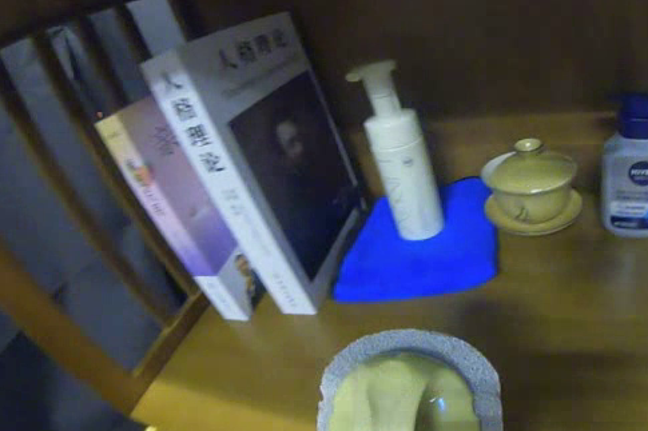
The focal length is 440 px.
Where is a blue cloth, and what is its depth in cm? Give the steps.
Location: (394, 270)
Edges: (345, 256), (493, 229)
Apparent span = √((493 − 345)² + (256 − 229)²) = 150 px
Actual span ≈ 12.9 cm
Depth = focal length × actual span ÷ apparent span = 440 × 12.9 ÷ 150 = 37.8 cm
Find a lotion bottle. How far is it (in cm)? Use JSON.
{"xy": [394, 126], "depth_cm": 31.4}
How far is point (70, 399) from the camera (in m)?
0.68
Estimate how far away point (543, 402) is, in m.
0.25
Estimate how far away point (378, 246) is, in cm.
37.9
